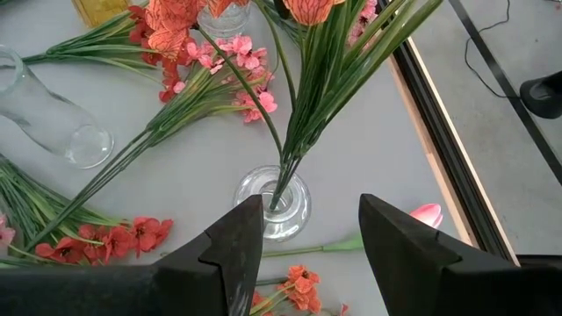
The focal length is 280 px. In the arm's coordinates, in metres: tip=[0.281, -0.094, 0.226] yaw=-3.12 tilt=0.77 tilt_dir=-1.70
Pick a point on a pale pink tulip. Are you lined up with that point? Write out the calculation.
Pale pink tulip: pixel (428, 214)
Spot straight below the gripper: (264, 253)
Gap right in the image ≈ 0.188 m
Gap up in the image ≈ 0.044 m
Image right, in the arm's axes = (cos(yaw), sin(yaw)) = (cos(-3.12), sin(-3.12)) = (-1.000, -0.022)
Image up, in the arm's axes = (-sin(yaw), cos(yaw)) = (0.022, -1.000)
Move = gap right * image right + gap up * image up = 0.188 * (-1.000, -0.022) + 0.044 * (0.022, -1.000) = (-0.187, -0.048) m
Goal = tip + move = (0.281, -0.094) + (-0.187, -0.048) = (0.094, -0.142) m
Distance to move = sqrt((-0.187)^2 + (-0.048)^2) = 0.193 m
Lined up (within 0.02 m)? 0.193 >= 0.02, so no
